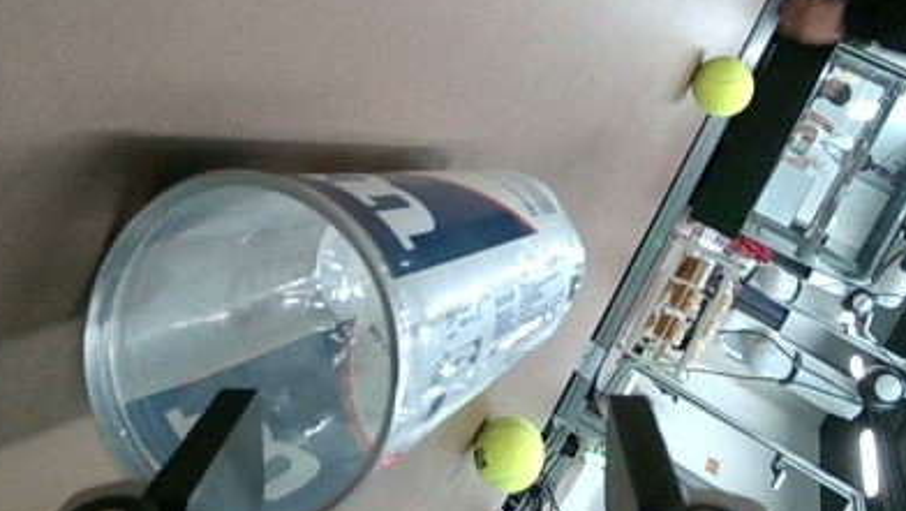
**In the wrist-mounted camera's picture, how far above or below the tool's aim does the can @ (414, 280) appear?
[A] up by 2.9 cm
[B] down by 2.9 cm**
[A]

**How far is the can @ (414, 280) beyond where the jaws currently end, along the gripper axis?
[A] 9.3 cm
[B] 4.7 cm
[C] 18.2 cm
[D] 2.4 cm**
[D]

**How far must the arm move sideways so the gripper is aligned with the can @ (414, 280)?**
left by 0.5 cm

